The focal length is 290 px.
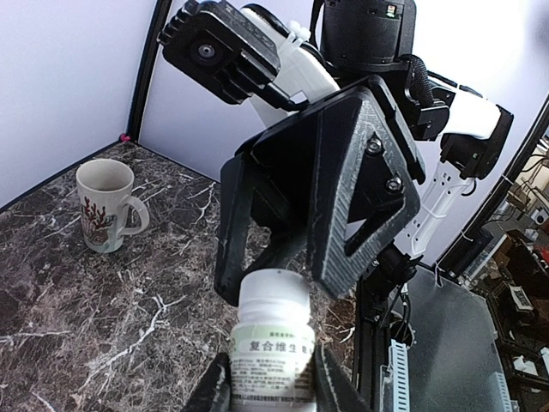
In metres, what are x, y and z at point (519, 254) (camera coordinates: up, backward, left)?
(-0.549, -2.524, -2.937)

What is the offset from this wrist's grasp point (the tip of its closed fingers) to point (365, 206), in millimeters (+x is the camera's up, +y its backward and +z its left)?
(54, -52, -48)

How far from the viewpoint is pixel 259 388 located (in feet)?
0.239

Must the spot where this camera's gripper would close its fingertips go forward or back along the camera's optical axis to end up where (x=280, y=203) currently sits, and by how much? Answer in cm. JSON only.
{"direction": "forward", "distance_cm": 7.8}

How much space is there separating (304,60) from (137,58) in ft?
2.396

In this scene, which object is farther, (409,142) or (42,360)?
(42,360)

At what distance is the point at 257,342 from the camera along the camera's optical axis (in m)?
0.082

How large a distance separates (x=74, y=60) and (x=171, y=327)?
554mm

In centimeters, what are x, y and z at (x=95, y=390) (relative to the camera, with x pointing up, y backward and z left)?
(-22.9, -27.4, 21.5)

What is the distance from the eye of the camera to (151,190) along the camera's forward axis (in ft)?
2.066

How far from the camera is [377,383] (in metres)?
0.426

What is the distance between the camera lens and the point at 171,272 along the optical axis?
1.574 feet

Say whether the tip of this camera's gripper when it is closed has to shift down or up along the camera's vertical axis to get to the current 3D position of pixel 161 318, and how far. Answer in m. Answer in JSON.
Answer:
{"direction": "down", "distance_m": 0.113}

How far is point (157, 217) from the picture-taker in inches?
22.49

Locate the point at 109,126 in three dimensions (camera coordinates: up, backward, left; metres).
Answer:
(0.221, -0.708, 0.433)

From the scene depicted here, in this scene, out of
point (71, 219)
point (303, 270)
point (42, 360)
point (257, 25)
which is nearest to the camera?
point (257, 25)

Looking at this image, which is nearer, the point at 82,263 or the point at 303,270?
the point at 82,263

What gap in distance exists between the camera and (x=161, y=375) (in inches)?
13.06

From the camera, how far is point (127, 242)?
0.490 m

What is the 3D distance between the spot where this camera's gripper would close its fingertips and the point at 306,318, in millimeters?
20

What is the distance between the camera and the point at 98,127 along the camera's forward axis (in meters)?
0.661

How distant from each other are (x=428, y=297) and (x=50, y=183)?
957mm

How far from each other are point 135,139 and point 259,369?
86.9cm

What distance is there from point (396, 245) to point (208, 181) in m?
0.476

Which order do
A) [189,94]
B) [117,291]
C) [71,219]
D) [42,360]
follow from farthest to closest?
[189,94] > [71,219] > [117,291] > [42,360]

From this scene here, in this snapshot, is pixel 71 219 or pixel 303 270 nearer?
pixel 71 219

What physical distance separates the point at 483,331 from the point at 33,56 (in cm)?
124.0
